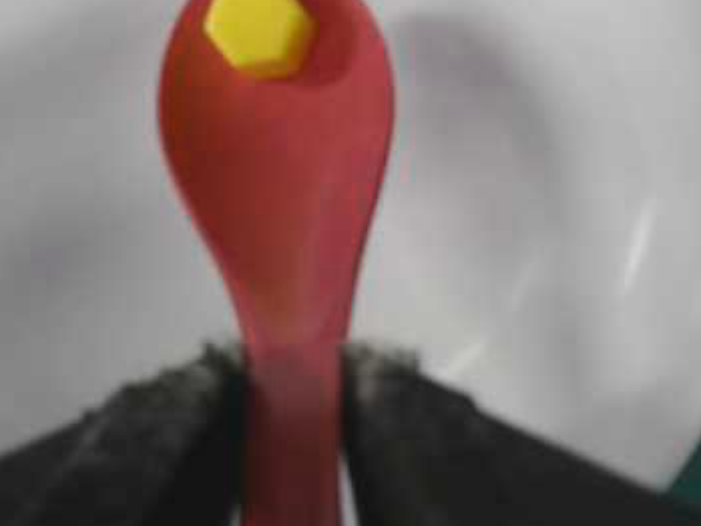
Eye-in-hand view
what depth is the bowl at (581, 189) at
Answer in a sentence. Answer: Looking through the camera, the bowl at (581, 189) is about 22.8 centimeters away.
Using depth, how far is the bowl at (581, 189) from the surface at (603, 346)? Answer in a sentence. Answer: The direct distance between the bowl at (581, 189) and the surface at (603, 346) works out to 2.9 centimeters.
Which is nearest the camera out of the surface at (577, 105) and the surface at (298, 498)? Answer in a sentence. Answer: Of the surface at (577, 105) and the surface at (298, 498), nearest the camera position is the surface at (298, 498).
Say how far the surface at (177, 215) is from the surface at (541, 380). Answer in a sentence. Answer: The estimated distance from the surface at (541, 380) to the surface at (177, 215) is 7.7 centimeters.
Need to know if the surface at (681, 199) is further from the camera than the surface at (177, 215). (yes/no) Answer: No.
